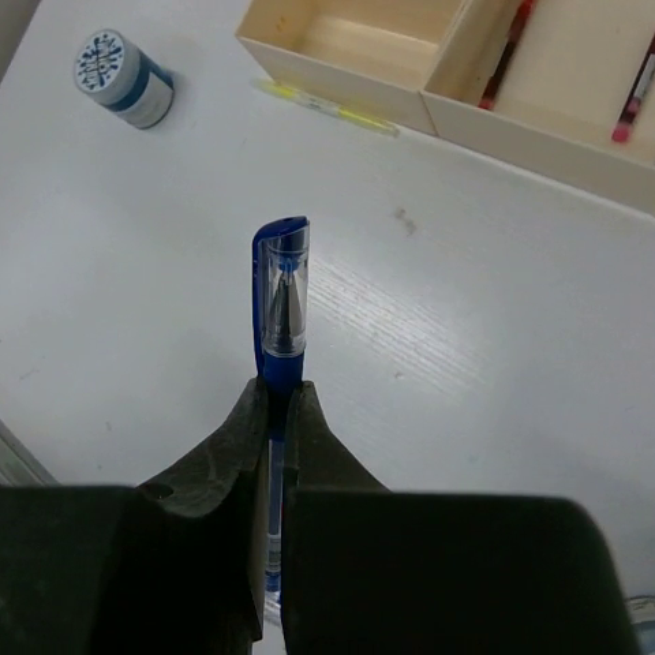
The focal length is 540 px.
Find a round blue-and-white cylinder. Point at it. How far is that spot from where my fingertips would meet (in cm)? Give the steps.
Where the fingertips would meet: at (282, 392), depth: about 14.9 cm
Round blue-and-white cylinder: at (115, 74), depth: about 47.7 cm
Ahead = object depth - fingertip depth = 47.7 - 14.9 = 32.8 cm
Right of the fingertips: about -16.3 cm
Down from the fingertips: about -24.3 cm
Total distance = sqrt(ahead^2 + right^2 + down^2) = sqrt(32.8^2 + (-16.3)^2 + (-24.3)^2) = 44.0 cm
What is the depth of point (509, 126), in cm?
33.8
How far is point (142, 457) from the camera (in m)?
0.50
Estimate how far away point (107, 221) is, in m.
0.55
